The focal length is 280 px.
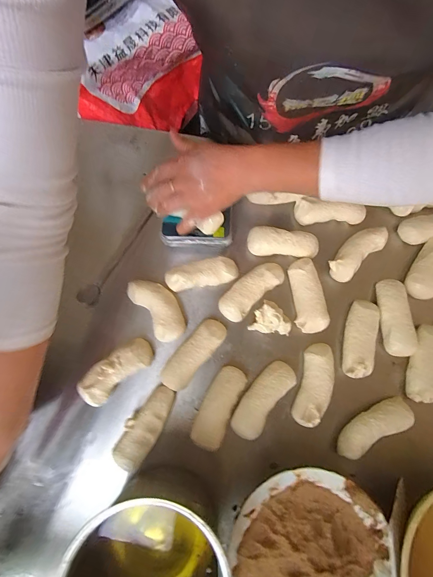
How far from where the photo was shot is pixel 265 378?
1.274 ft

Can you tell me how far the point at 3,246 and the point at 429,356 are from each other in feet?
1.70

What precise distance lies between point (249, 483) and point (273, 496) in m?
0.07

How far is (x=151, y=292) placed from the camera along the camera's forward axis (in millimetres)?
393

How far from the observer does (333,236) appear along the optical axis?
47.0 centimetres

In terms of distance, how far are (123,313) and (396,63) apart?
21.68 inches

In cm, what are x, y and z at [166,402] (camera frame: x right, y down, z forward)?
(-6.7, 15.3, 37.4)

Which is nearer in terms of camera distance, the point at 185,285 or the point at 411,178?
the point at 411,178

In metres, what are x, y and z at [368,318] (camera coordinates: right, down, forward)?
(0.219, 0.043, 0.401)

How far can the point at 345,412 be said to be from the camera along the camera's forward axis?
41.3 cm

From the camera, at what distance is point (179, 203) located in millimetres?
338

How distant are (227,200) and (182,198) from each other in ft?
0.17

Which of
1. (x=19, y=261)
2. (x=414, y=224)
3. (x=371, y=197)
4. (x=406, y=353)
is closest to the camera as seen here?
(x=19, y=261)

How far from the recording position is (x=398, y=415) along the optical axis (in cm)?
37.6

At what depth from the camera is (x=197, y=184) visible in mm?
326

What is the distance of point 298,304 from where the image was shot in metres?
0.41

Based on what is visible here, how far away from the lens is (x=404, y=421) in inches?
14.69

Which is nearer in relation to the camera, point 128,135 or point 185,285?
point 185,285

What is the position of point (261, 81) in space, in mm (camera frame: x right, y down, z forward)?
(37, -170, 229)

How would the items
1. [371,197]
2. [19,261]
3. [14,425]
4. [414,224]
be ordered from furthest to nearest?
1. [414,224]
2. [14,425]
3. [371,197]
4. [19,261]

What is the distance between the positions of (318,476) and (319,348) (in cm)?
15.6

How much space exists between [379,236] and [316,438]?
1.038 ft

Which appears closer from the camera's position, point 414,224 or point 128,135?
point 414,224
